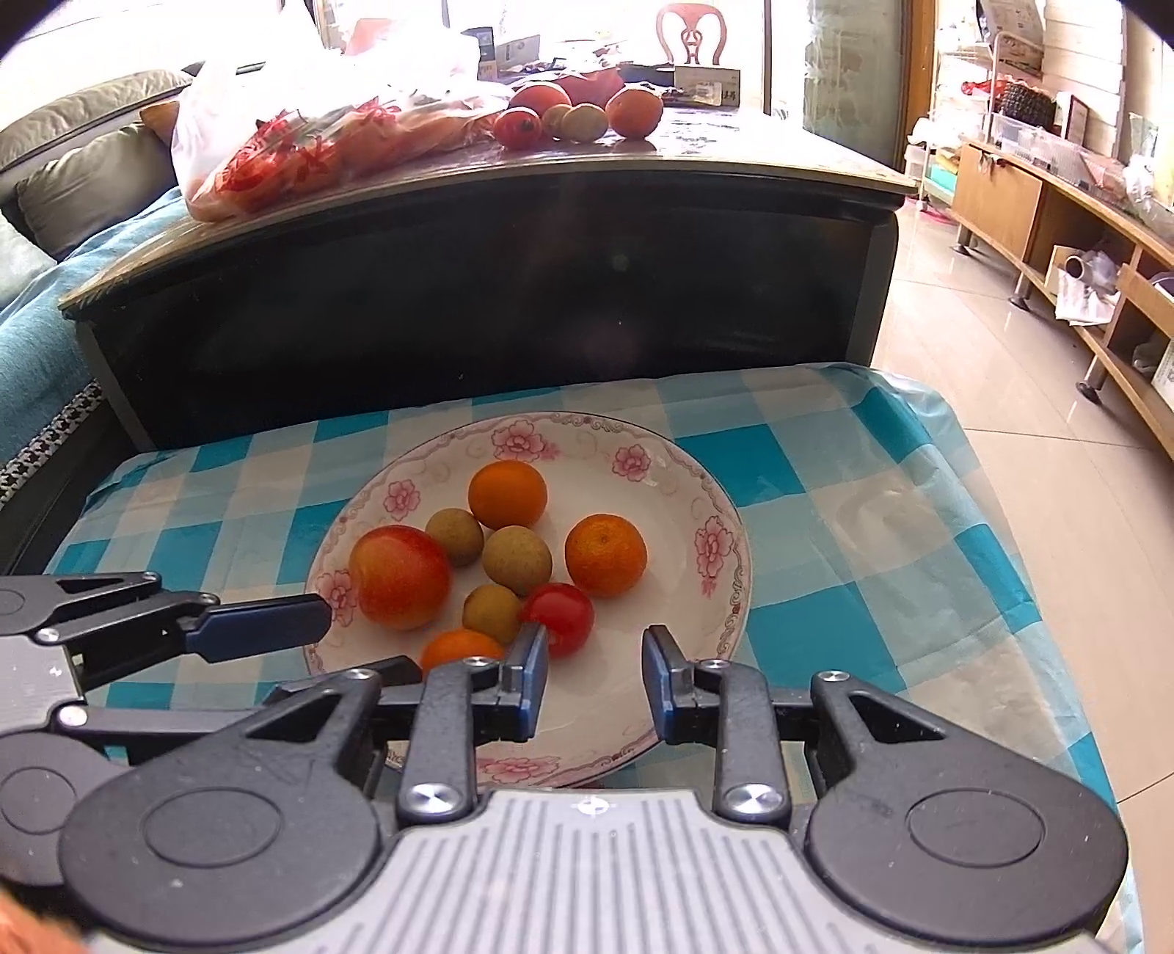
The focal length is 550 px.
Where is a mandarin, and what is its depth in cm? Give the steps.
Position in the image: (606, 555)
Opposite edges: (606, 514), (606, 598)
Apparent size = 598 - 514 = 84 px
Real size ~ 3.2 cm
Depth = focal length * real size / apparent size = 550 * 3.2 / 84 = 21.0 cm
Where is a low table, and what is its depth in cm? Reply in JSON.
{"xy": [881, 529], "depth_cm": 22.5}
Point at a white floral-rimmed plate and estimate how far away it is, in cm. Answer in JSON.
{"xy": [705, 507], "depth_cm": 21.5}
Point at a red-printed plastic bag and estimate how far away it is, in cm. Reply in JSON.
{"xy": [316, 140], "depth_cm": 23.9}
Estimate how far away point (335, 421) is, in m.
0.322
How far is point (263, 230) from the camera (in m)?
0.240
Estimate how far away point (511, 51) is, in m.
0.487
